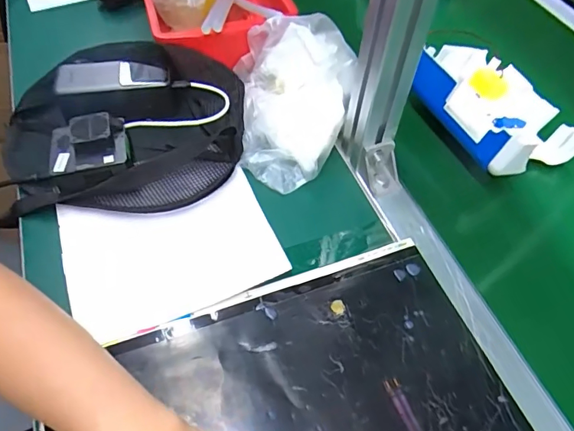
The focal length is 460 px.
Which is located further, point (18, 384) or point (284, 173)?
point (284, 173)

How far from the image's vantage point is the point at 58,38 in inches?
30.06

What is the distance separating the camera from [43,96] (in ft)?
1.762

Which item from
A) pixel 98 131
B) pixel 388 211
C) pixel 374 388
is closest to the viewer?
pixel 374 388

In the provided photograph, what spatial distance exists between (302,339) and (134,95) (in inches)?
13.19

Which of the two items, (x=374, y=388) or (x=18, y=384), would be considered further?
(x=374, y=388)

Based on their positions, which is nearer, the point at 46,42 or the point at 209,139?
the point at 209,139

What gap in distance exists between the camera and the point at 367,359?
391 mm

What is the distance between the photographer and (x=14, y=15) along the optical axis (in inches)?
29.25

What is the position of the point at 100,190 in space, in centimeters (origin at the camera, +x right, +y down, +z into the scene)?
(-19.3, -2.5, 47.1)

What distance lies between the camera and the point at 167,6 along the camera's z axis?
60.4 cm

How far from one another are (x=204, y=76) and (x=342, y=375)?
1.236 ft

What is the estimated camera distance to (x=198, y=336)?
0.393 meters

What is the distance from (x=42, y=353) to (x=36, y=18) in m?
0.640

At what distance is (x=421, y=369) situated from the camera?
1.271ft

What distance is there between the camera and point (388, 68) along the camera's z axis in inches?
16.52

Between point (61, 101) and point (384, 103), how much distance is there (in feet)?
1.183

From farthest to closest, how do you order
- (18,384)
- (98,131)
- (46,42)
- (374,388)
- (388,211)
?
(46,42) > (388,211) > (98,131) > (374,388) > (18,384)

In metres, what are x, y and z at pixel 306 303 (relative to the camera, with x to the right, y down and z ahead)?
(0.017, 0.079, 0.410)

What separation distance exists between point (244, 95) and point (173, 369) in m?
0.312

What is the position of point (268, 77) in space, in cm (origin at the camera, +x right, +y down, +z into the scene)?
(-2.2, -16.3, 54.6)

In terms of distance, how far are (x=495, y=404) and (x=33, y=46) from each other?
0.857 meters

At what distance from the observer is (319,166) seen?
1.618ft
